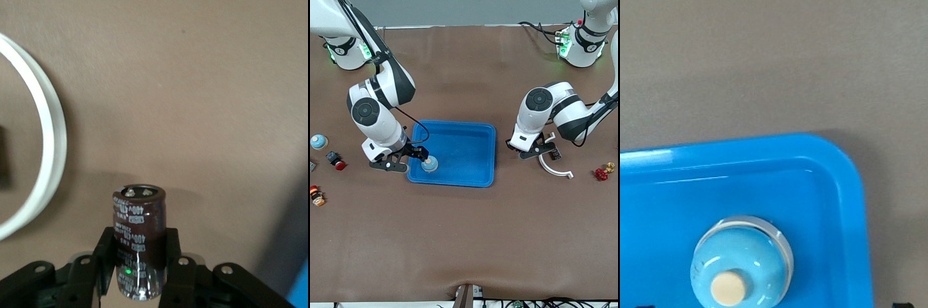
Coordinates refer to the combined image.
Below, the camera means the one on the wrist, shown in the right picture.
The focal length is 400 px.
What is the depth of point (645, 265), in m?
0.275
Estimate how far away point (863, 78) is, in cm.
24.4
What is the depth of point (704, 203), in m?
0.264
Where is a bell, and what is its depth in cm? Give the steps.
Pixel: (739, 268)
Edge pixels: (703, 307), (780, 230)
Span in pixels = √((780 - 703)² + (307 - 230)²) = 109 px
Physical span ≈ 6.4 cm
Distance from the camera = focal length × physical span / span in pixels = 400 × 6.4 / 109 = 23.5 cm
